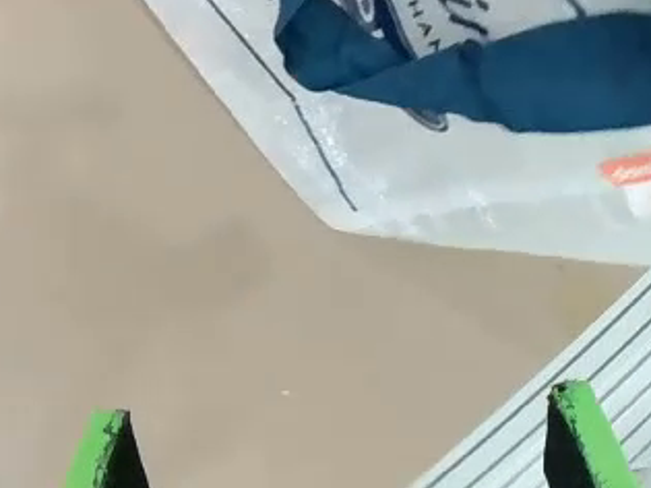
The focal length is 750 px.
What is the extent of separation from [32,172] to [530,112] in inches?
11.22

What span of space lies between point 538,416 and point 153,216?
0.427 meters

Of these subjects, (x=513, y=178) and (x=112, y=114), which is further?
(x=112, y=114)

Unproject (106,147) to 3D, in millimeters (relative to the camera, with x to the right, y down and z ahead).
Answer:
(-124, -53, 407)

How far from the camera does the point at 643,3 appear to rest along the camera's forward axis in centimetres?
18.6

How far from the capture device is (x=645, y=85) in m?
0.197

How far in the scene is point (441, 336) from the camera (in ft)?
1.549

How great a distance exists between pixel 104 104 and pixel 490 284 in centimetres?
26.1

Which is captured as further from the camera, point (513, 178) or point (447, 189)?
point (447, 189)

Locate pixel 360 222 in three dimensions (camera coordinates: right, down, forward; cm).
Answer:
(2.0, -1.2, 41.9)

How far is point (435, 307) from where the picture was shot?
46.7 centimetres

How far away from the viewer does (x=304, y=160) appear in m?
0.418

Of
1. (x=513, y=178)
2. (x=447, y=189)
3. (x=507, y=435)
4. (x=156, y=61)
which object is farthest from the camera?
(x=507, y=435)

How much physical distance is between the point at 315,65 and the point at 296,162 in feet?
0.396

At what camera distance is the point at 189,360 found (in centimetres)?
44.4

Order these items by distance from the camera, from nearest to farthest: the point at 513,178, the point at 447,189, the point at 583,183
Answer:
the point at 583,183
the point at 513,178
the point at 447,189

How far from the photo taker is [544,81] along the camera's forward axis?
0.740 ft

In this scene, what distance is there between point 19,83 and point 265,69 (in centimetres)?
14.0

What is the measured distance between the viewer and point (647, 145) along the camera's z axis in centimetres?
23.2

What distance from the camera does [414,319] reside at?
466 millimetres

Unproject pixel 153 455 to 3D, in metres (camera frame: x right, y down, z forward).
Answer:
(-0.109, 0.134, 0.453)

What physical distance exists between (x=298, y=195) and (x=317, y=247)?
33 millimetres

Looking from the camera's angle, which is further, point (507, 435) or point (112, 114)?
point (507, 435)
